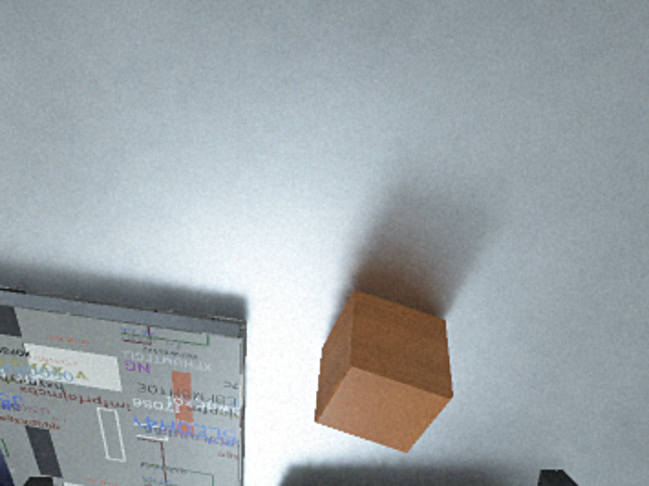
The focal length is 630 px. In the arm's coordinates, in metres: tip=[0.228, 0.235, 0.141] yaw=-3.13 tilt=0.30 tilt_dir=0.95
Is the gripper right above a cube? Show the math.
Cube: pixel (383, 371)
Where the gripper would land: (339, 144)
Gap right in the picture ≈ 0.025 m
Gap up in the picture ≈ -0.071 m
Picture right, in the arm's axes = (cos(yaw), sin(yaw)) = (cos(-3.13), sin(-3.13)) = (-1.000, -0.012)
Picture up, in the arm's axes = (-sin(yaw), cos(yaw)) = (0.012, -1.000)
Move = gap right * picture right + gap up * picture up = 0.025 * (-1.000, -0.012) + (-0.071) * (0.012, -1.000) = (-0.026, 0.071) m
Goal = tip + move = (0.228, 0.235) + (-0.026, 0.071) = (0.202, 0.306) m
Length of the move = sqrt((-0.026)^2 + 0.071^2) = 0.076 m
Lined up (within 0.02 m)? 0.076 >= 0.02, so no
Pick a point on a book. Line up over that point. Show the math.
Book: pixel (116, 412)
Where the gripper would land: (339, 144)
Gap right in the picture ≈ -0.099 m
Gap up in the picture ≈ -0.164 m
Picture right, in the arm's axes = (cos(yaw), sin(yaw)) = (cos(-3.13), sin(-3.13)) = (-1.000, -0.012)
Picture up, in the arm's axes = (-sin(yaw), cos(yaw)) = (0.012, -1.000)
Move = gap right * picture right + gap up * picture up = -0.099 * (-1.000, -0.012) + (-0.164) * (0.012, -1.000) = (0.097, 0.165) m
Goal = tip + move = (0.228, 0.235) + (0.097, 0.165) = (0.325, 0.400) m
Length of the move = sqrt(0.097^2 + 0.165^2) = 0.191 m
Lined up already (within 0.02 m)? 0.191 >= 0.02, so no
